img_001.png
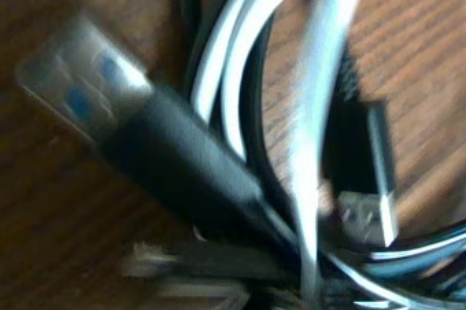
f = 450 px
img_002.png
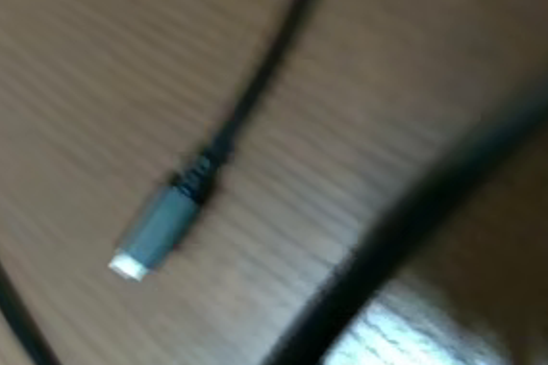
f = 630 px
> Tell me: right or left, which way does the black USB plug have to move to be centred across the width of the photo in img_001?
left
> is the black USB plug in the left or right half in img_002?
left
